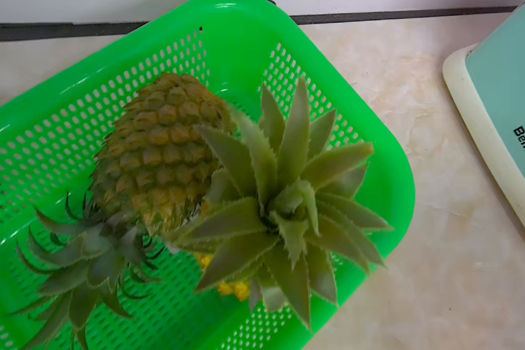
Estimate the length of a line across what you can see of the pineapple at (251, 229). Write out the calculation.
True size ≈ 7.5 cm
Edge pixels: (202, 275), (344, 146)
Size in pixels = √((344 − 202)² + (275 − 146)²) = 192 px
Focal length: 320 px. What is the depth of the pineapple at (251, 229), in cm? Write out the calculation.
Distance = focal length × true size / size in pixels = 320 × 7.5 / 192 = 12.5 cm
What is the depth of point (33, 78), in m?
0.337
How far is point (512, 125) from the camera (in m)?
0.357
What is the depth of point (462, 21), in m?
0.459
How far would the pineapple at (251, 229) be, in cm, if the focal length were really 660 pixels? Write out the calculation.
Distance = focal length × true size / size in pixels = 660 × 7.5 / 192 = 25.8 cm
